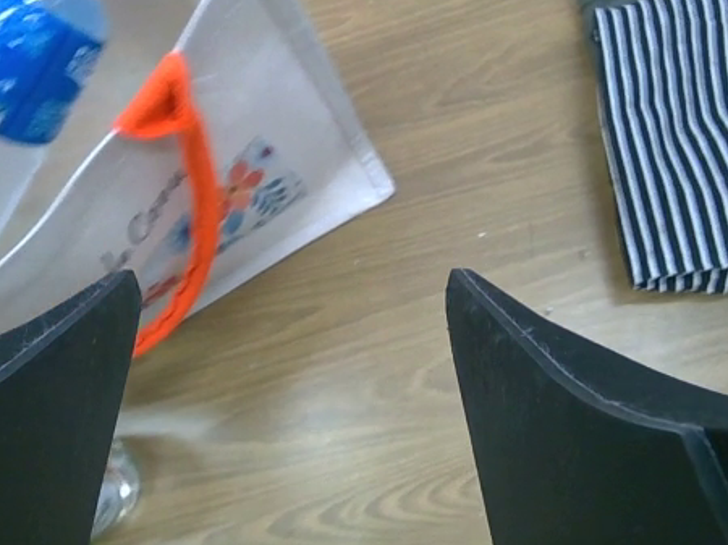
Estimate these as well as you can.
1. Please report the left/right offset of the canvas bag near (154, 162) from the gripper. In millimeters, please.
Left 63 mm
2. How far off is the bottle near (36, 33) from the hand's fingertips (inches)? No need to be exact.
9 in
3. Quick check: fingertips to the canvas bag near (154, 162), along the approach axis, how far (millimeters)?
110 mm
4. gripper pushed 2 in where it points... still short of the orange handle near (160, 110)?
Yes
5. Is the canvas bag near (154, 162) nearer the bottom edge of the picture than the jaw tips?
No
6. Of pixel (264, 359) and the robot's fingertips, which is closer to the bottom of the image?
Pixel (264, 359)
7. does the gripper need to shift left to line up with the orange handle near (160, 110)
Yes
